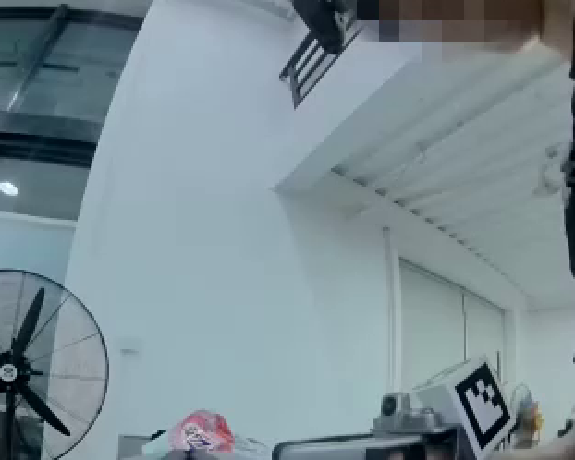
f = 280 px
What is the distance between the camera and the fan? Answer in m. A rough figure will do.
Answer: 0.5 meters
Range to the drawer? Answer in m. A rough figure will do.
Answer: Not visible
